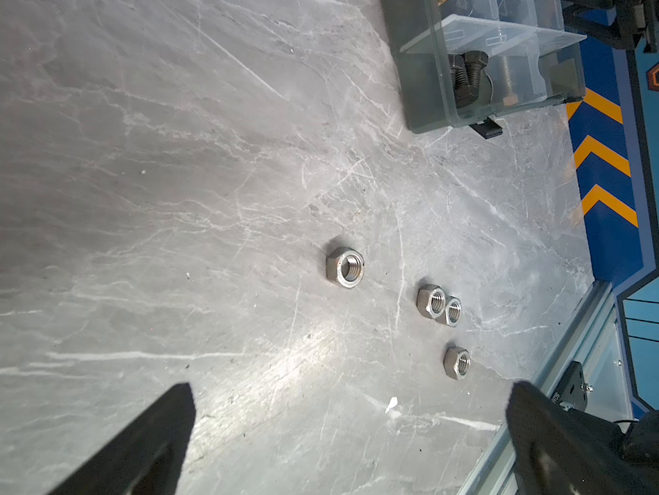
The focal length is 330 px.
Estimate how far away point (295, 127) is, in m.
0.210
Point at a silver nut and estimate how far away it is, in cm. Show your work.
Pixel: (346, 262)
Edge pixels: (326, 267), (363, 267)
Apparent size = 363 − 326 = 37 px
Physical size ≈ 2.6 cm
Depth = focal length × physical size ÷ apparent size = 330 × 2.6 ÷ 37 = 23.2 cm
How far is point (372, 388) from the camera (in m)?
0.239
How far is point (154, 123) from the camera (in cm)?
16.1
